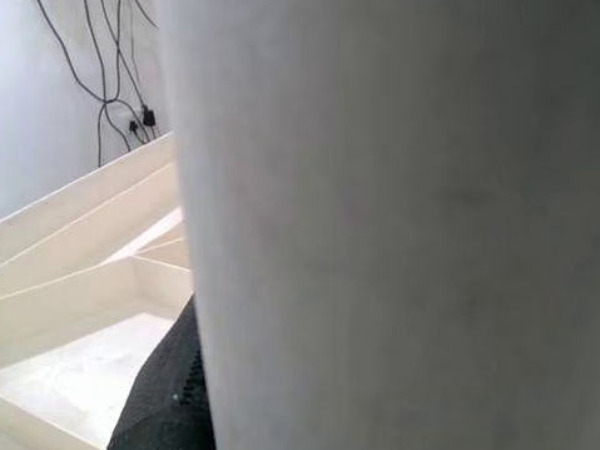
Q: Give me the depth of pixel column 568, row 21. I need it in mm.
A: 40 millimeters
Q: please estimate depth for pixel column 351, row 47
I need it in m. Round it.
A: 0.04 meters
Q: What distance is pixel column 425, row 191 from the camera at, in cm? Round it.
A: 5 centimeters
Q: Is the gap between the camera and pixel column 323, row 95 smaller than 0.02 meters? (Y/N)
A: N
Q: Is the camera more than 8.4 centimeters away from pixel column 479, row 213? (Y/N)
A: N
